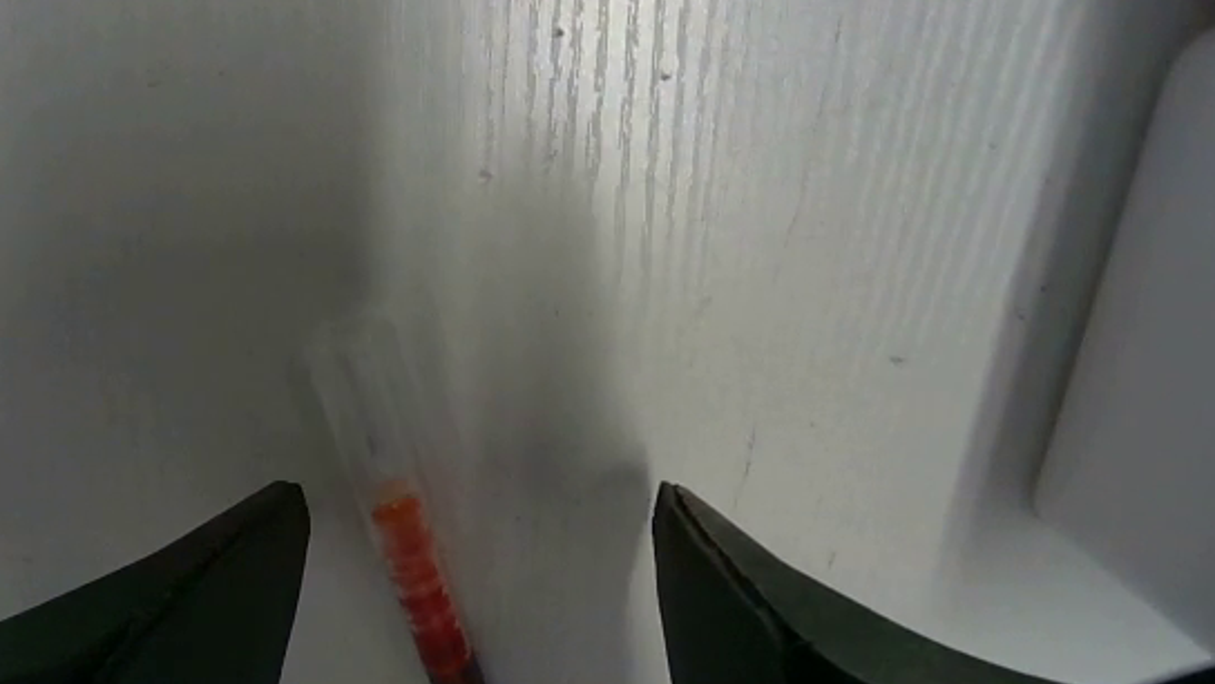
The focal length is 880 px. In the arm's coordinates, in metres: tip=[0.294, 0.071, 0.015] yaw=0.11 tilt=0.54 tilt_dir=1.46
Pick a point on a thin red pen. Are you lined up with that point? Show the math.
Thin red pen: at (436, 638)
Where the gripper would land: (474, 488)
Gap right in the image ~ -0.008 m
Gap up in the image ~ -0.027 m
Image right, in the arm's axes = (cos(yaw), sin(yaw)) = (cos(0.11), sin(0.11)) = (0.994, 0.110)
Image up, in the arm's axes = (-sin(yaw), cos(yaw)) = (-0.110, 0.994)
Move = gap right * image right + gap up * image up = -0.008 * (0.994, 0.110) + (-0.027) * (-0.110, 0.994) = (-0.005, -0.028) m
Goal = tip + move = (0.294, 0.071) + (-0.005, -0.028) = (0.289, 0.043) m
Length of the move = sqrt((-0.005)**2 + (-0.028)**2) = 0.028 m
Lined up (within 0.02 m)? 0.028 >= 0.02, so no
